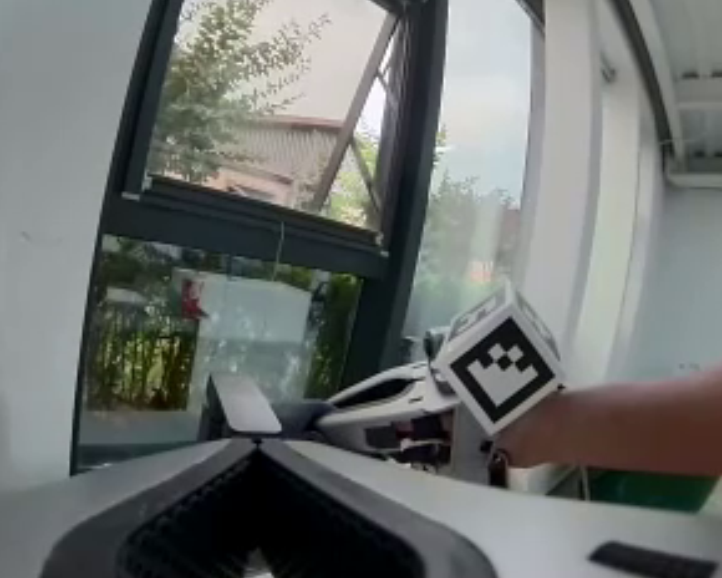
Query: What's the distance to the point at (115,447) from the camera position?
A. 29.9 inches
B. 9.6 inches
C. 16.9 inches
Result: A. 29.9 inches
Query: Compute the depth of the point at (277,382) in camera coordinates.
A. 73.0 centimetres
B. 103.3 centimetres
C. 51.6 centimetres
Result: B. 103.3 centimetres
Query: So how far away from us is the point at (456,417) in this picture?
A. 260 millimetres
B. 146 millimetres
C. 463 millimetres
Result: A. 260 millimetres
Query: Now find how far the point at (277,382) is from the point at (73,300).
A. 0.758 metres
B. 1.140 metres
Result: A. 0.758 metres
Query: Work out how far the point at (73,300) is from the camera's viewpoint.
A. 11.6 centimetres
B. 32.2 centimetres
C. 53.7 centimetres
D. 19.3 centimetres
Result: B. 32.2 centimetres
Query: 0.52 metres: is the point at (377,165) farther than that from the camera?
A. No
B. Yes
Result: B. Yes
